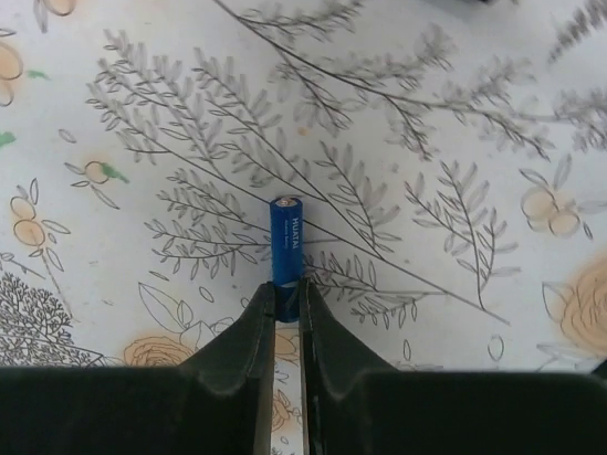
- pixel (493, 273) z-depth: 140 millimetres
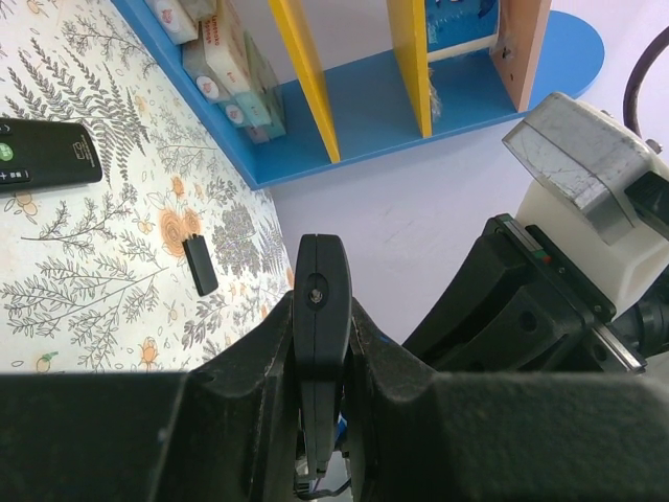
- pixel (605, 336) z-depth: 148 millimetres
